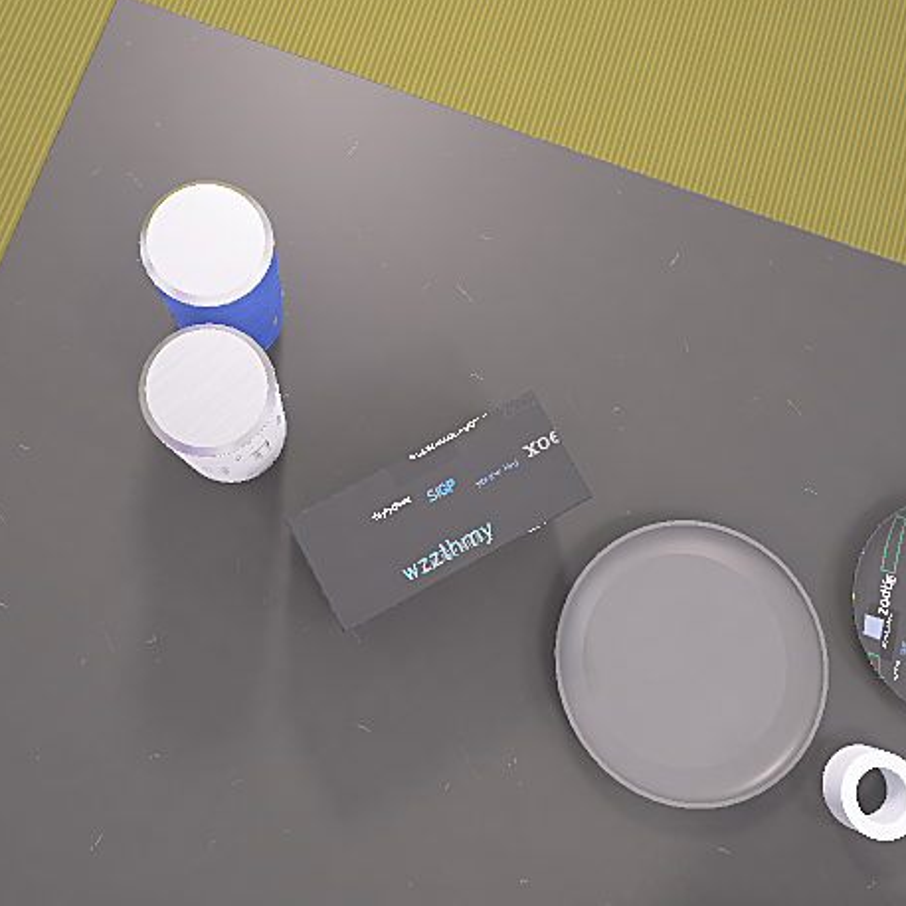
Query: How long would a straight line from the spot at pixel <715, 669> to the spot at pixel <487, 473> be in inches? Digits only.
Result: 8
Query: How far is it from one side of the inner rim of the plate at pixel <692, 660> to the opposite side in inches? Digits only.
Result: 6
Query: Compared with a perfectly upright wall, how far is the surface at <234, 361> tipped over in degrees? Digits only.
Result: 90
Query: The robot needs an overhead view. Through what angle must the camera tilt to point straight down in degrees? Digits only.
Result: 12
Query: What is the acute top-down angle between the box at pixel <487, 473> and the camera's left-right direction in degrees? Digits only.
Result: 29
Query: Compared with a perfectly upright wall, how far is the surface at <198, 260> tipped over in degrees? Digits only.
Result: 90
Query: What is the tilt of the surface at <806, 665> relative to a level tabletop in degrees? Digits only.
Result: 27
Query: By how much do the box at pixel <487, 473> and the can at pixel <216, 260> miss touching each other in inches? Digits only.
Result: 4
